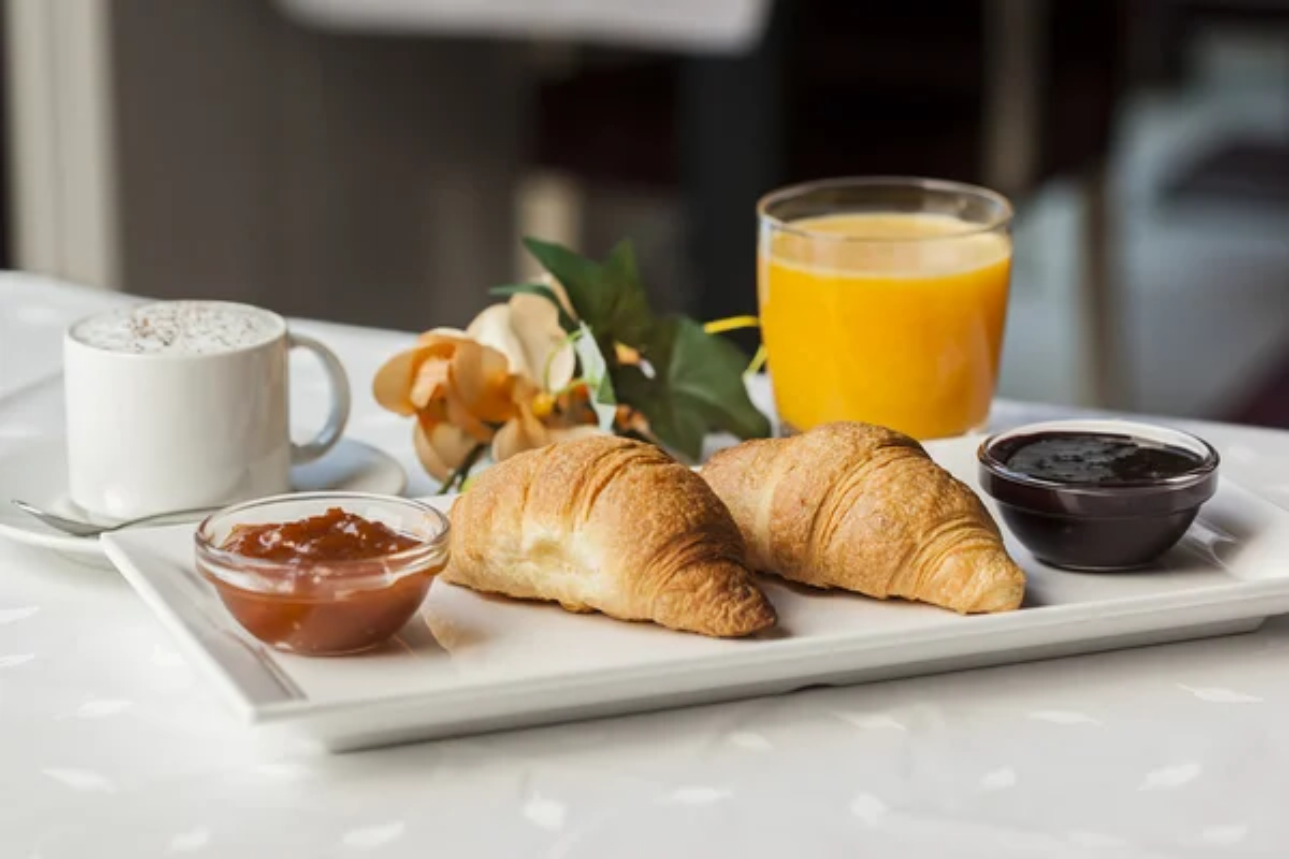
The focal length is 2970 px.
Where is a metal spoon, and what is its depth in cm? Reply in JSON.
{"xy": [102, 527], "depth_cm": 93.9}
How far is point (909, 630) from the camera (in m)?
0.837
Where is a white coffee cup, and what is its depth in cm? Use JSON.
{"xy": [185, 406], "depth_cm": 95.3}
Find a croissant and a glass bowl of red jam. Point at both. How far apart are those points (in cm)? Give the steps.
Croissant: pixel (606, 537), depth ~ 85.0 cm
Glass bowl of red jam: pixel (323, 568), depth ~ 82.2 cm
Offset across the image ~ 7.8 cm
Depth offset = 85.0 - 82.2 = 2.8 cm
Straight-line distance = sqrt(offset across the image**2 + depth offset**2) = sqrt(7.8**2 + 2.8**2) = 8.3 cm
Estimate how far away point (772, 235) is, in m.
1.093
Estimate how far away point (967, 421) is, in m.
1.083
